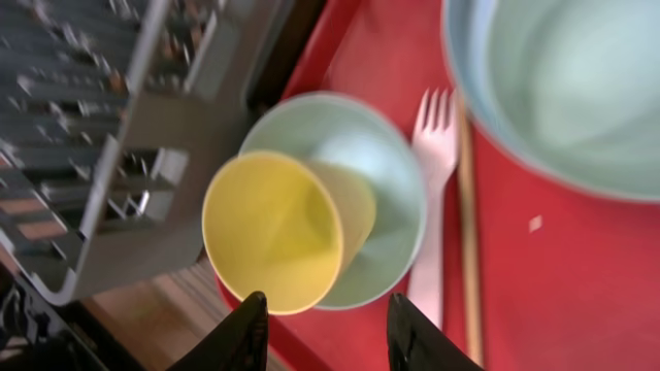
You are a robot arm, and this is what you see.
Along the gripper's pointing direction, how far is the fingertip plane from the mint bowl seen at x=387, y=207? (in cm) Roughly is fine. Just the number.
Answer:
12
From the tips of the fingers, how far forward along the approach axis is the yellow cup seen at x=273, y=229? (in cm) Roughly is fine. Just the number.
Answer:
10
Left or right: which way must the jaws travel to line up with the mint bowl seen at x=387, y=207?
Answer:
right
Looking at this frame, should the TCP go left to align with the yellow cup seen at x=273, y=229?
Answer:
yes
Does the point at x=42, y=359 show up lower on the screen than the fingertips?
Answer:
yes
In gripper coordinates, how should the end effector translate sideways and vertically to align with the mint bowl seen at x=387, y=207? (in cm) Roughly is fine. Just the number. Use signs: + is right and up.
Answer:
4, -3
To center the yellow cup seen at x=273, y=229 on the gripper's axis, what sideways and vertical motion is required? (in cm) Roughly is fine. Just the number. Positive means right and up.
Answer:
-3, -3
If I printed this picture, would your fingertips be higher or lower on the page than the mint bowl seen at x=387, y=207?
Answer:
lower
